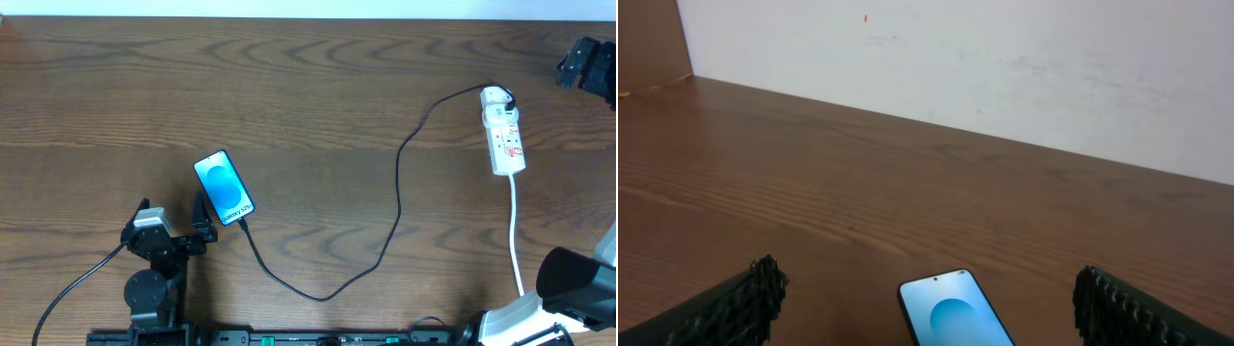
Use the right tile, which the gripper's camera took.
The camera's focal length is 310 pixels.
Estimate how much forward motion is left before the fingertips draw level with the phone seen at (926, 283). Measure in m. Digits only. 0.14
